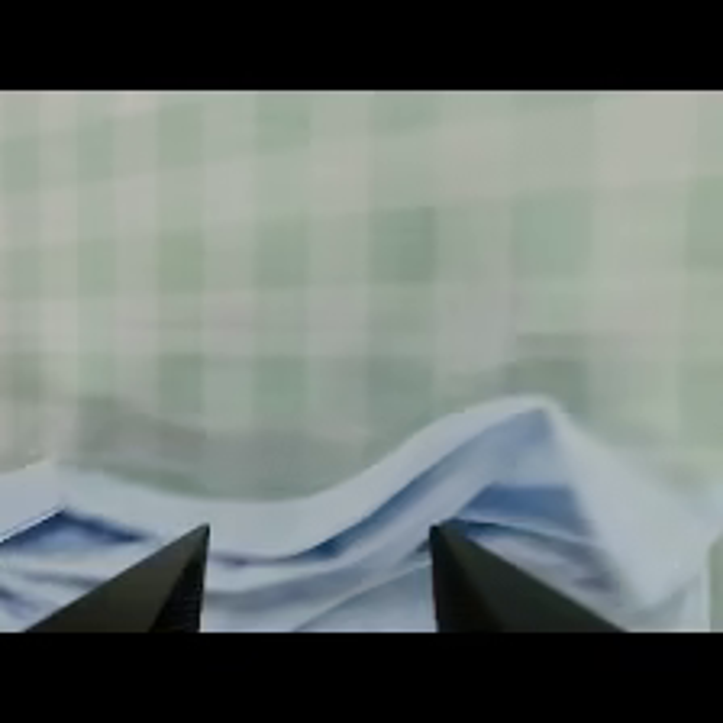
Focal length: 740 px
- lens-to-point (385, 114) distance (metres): 0.408
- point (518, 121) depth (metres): 0.369
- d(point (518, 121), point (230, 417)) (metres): 0.236
